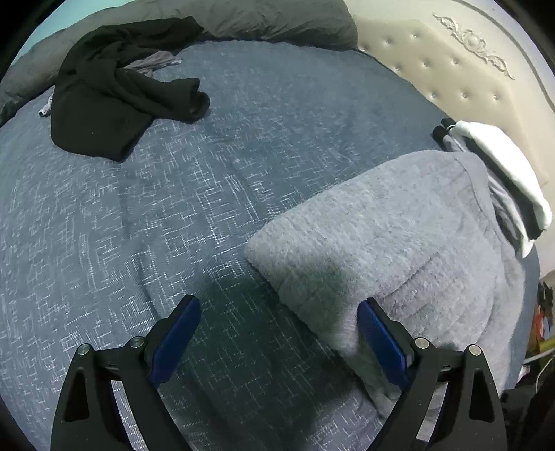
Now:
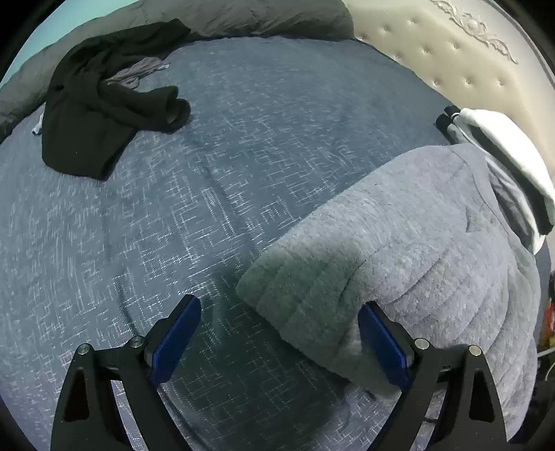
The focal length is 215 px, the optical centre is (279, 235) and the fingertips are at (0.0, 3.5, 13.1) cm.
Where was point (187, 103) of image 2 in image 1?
[207, 97]
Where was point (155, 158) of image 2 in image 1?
[176, 145]
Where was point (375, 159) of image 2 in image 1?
[377, 162]
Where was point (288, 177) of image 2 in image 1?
[303, 172]
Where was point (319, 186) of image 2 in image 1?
[331, 182]
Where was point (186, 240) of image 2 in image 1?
[211, 221]
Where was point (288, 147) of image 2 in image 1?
[302, 146]
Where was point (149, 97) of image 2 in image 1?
[171, 87]
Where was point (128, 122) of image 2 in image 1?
[147, 110]
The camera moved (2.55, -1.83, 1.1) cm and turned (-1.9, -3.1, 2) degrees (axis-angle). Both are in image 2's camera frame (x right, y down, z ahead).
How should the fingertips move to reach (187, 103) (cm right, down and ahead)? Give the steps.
In image 1: (207, 97)
Lens distortion: too large to triangulate
Depth ≈ 20.4 cm
Right of the camera ≈ -11.0 cm
Down from the camera ≈ -15.8 cm
From the fingertips = (right, down, depth) - fingertips = (-11.0, -15.8, 20.4) - (0.0, 3.5, 13.1) = (-11.0, -19.3, 7.3) cm
Is that point where the fingertips would close? no
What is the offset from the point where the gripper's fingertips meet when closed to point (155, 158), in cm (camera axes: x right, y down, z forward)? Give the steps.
In image 1: (176, 145)
Lens distortion: too large to triangulate
Depth ≈ 18.1 cm
Right of the camera ≈ -12.5 cm
Down from the camera ≈ -7.8 cm
From the fingertips = (right, down, depth) - fingertips = (-12.5, -7.8, 18.1) - (0.0, 3.5, 13.1) = (-12.5, -11.3, 5.0) cm
Is that point where the fingertips would close? no
